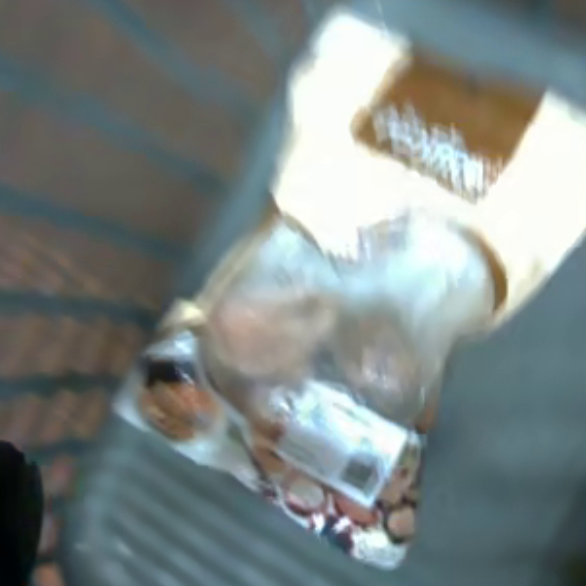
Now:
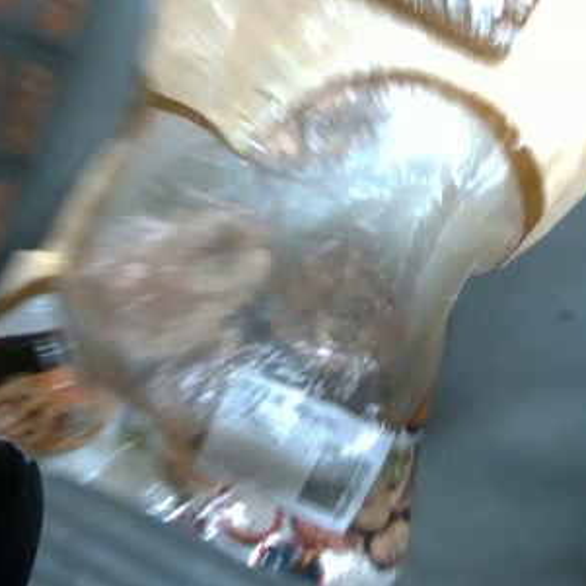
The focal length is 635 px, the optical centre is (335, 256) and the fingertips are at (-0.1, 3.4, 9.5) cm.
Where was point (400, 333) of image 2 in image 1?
[415, 368]
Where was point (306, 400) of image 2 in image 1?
[352, 406]
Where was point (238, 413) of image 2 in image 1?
[306, 414]
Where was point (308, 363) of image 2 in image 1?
[356, 384]
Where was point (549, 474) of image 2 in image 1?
[512, 483]
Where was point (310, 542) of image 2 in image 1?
[346, 516]
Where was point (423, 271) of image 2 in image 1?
[431, 330]
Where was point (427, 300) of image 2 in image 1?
[433, 347]
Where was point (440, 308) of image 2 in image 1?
[440, 359]
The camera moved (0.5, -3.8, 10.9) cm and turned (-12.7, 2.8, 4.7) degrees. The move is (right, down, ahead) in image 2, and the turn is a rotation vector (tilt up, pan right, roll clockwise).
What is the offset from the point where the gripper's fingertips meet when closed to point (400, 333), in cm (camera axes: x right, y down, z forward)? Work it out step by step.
In image 1: (415, 368)
Lens distortion: small
Without the rotation = (415, 368) rotated by (12.7, -2.8, -4.7) degrees = (386, 220)
Shift in y = 220 - 333 = -113 px
Pixels from centre = 220 - 256 = -36 px
Depth = (focal length · move down - pixels from centre · move ahead) / shift = (635 · (-3.8) - (-36) · 10.9) / (-113) = (-2413 - (-392.4)) / (-113) = -2020.6 / (-113) = 17.9 cm
Right of the camera = (x - centre x) · depth / focal length = (400 - 335) · 17.9 / 635 = 1.8 cm
Down from the camera = (y - centre y) · depth / focal length = (333 - 256) · 17.9 / 635 = 2.2 cm
From the fingertips = (right, down, depth) - fingertips = (1.8, 2.2, 17.9) - (-0.1, 3.4, 9.5) = (1.9, -1.2, 8.4) cm
Between the fingers? no
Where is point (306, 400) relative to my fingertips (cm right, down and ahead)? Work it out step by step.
In image 1: (352, 406)
Lens distortion: small
Without the rotation = (352, 406) rotated by (12.7, -2.8, -4.7) degrees = (327, 262)
Shift in y = 262 - 400 = -138 px
Pixels from centre = 262 - 256 = 6 px
Depth = (focal length · move down - pixels from centre · move ahead) / shift = (635 · (-3.8) - 6 · 10.9) / (-138) = (-2413 - 65.4) / (-138) = -2478.4 / (-138) = 18.0 cm
Right of the camera = (x - centre x) · depth / focal length = (306 - 335) · 18.0 / 635 = -0.8 cm
Down from the camera = (y - centre y) · depth / focal length = (400 - 256) · 18.0 / 635 = 4.1 cm
From the fingertips = (right, down, depth) - fingertips = (-0.8, 4.1, 18.0) - (-0.1, 3.4, 9.5) = (-0.7, 0.7, 8.5) cm
Between the fingers? no
